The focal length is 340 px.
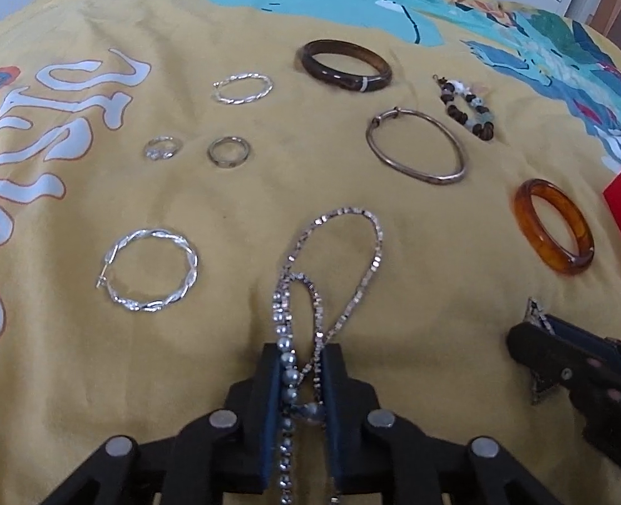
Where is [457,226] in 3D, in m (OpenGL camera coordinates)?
(0.076, 0.014, -0.165)

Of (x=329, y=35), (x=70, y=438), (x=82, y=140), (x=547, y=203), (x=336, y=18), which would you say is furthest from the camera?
(x=336, y=18)

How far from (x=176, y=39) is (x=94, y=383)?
274 mm

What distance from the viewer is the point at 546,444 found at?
4.26 inches

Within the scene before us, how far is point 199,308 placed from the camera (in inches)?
4.50

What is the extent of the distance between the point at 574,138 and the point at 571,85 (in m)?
0.29

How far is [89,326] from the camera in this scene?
9.9cm

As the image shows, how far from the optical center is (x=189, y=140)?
0.550 feet

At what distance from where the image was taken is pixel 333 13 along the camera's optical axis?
32.7 centimetres

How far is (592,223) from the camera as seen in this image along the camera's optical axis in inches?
7.82

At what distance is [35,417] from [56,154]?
133mm

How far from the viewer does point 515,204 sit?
191mm

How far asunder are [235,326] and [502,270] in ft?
0.43

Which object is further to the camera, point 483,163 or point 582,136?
point 582,136

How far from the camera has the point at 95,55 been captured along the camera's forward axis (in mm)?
205

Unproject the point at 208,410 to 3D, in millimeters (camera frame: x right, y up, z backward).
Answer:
(-31, -48, -94)

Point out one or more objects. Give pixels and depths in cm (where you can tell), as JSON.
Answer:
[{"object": "yellow bedspread", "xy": [30, 391], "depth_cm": 7.8}, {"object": "beaded necklace", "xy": [324, 313]}]

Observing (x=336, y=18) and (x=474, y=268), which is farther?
(x=336, y=18)
